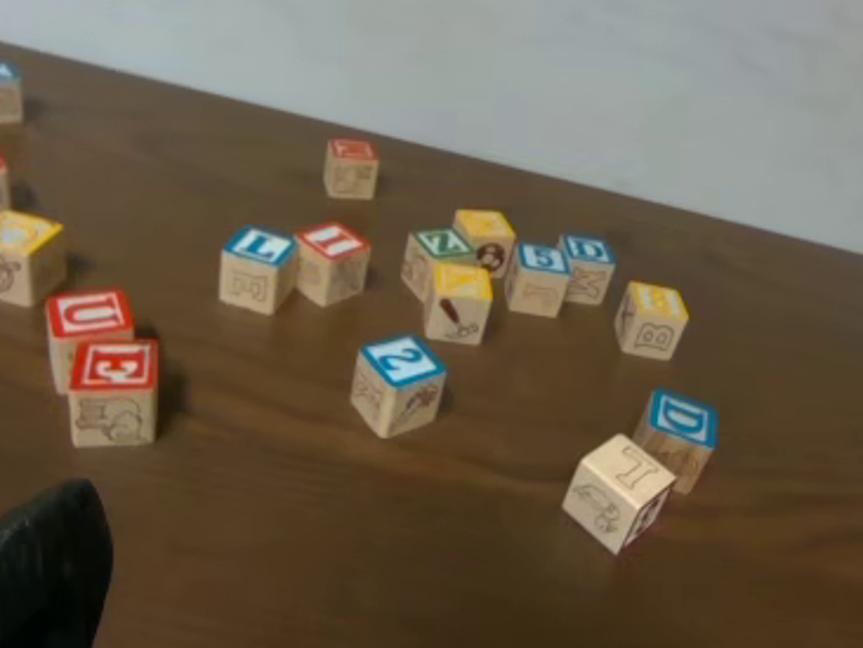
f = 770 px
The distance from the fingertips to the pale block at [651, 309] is 34.0 cm.
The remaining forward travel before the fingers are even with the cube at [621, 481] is 17.2 cm.
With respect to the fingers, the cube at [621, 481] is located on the right.
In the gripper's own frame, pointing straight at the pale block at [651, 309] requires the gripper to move down.
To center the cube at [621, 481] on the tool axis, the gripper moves 5.3 cm to the right and 13.4 cm down.
